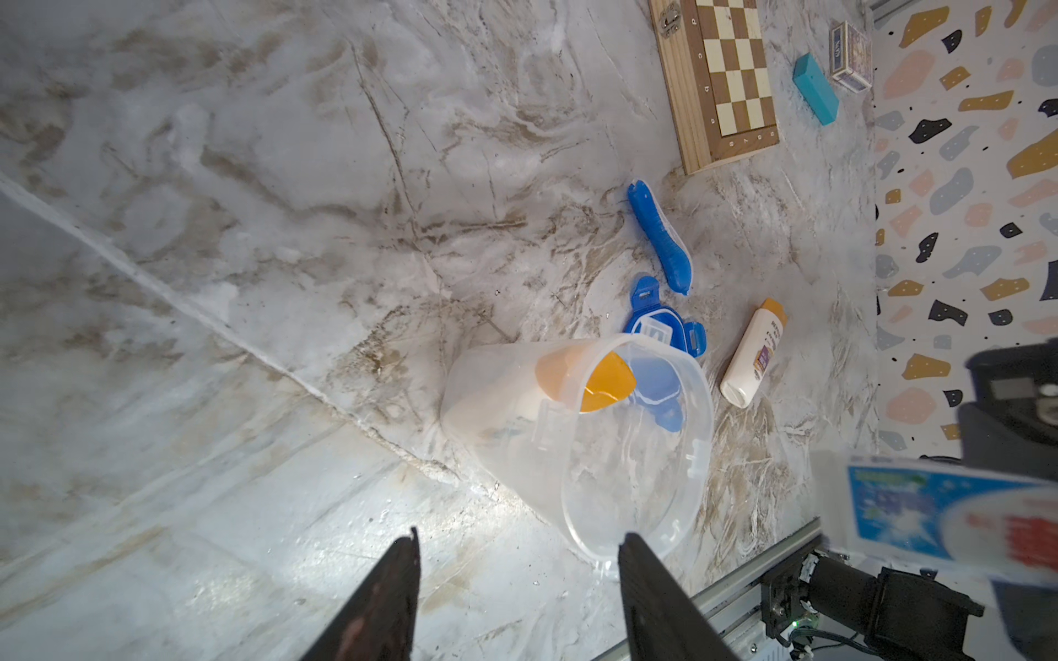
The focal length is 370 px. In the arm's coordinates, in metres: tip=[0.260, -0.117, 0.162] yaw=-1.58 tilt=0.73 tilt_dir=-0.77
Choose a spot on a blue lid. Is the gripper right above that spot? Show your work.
Blue lid: at (659, 325)
Spot straight below the gripper: (392, 442)
Gap right in the image ≈ 0.228 m
Gap up in the image ≈ 0.073 m
Image right, in the arm's axes = (cos(yaw), sin(yaw)) = (cos(-1.58), sin(-1.58)) = (-0.009, -1.000)
Image up, in the arm's axes = (-sin(yaw), cos(yaw)) = (1.000, -0.009)
Move = gap right × image right + gap up × image up = 0.228 × (-0.009, -1.000) + 0.073 × (1.000, -0.009) = (0.071, -0.229) m
New position = tip + move = (0.260, -0.117) + (0.071, -0.229) = (0.331, -0.346) m
Distance to move = √(0.071² + (-0.229)²) = 0.240 m
Lined up (within 0.02 m)? 0.240 ≥ 0.02, so no
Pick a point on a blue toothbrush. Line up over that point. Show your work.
Blue toothbrush: at (659, 238)
Spot straight below the gripper: (392, 442)
Gap right in the image ≈ 0.219 m
Gap up in the image ≈ 0.145 m
Image right, in the arm's axes = (cos(yaw), sin(yaw)) = (cos(-1.58), sin(-1.58)) = (-0.009, -1.000)
Image up, in the arm's axes = (-sin(yaw), cos(yaw)) = (1.000, -0.009)
Move = gap right × image right + gap up × image up = 0.219 × (-0.009, -1.000) + 0.145 × (1.000, -0.009) = (0.143, -0.220) m
New position = tip + move = (0.260, -0.117) + (0.143, -0.220) = (0.403, -0.337) m
Distance to move = √(0.143² + (-0.220)²) = 0.262 m
Lined up already (within 0.02 m)? 0.262 ≥ 0.02, so no
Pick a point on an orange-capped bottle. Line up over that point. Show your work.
Orange-capped bottle: at (754, 355)
Spot straight below the gripper: (392, 442)
Gap right in the image ≈ 0.355 m
Gap up in the image ≈ 0.048 m
Image right, in the arm's axes = (cos(yaw), sin(yaw)) = (cos(-1.58), sin(-1.58)) = (-0.009, -1.000)
Image up, in the arm's axes = (-sin(yaw), cos(yaw)) = (1.000, -0.009)
Move = gap right × image right + gap up × image up = 0.355 × (-0.009, -1.000) + 0.048 × (1.000, -0.009) = (0.045, -0.355) m
New position = tip + move = (0.260, -0.117) + (0.045, -0.355) = (0.305, -0.472) m
Distance to move = √(0.045² + (-0.355)²) = 0.358 m
Lined up already (within 0.02 m)? 0.358 ≥ 0.02, so no
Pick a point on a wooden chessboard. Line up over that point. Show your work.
Wooden chessboard: at (721, 80)
Spot straight below the gripper: (392, 442)
Gap right in the image ≈ 0.275 m
Gap up in the image ≈ 0.283 m
Image right, in the arm's axes = (cos(yaw), sin(yaw)) = (cos(-1.58), sin(-1.58)) = (-0.009, -1.000)
Image up, in the arm's axes = (-sin(yaw), cos(yaw)) = (1.000, -0.009)
Move = gap right × image right + gap up × image up = 0.275 × (-0.009, -1.000) + 0.283 × (1.000, -0.009) = (0.281, -0.278) m
New position = tip + move = (0.260, -0.117) + (0.281, -0.278) = (0.541, -0.395) m
Distance to move = √(0.281² + (-0.278)²) = 0.395 m
Lined up already (within 0.02 m)? 0.395 ≥ 0.02, so no
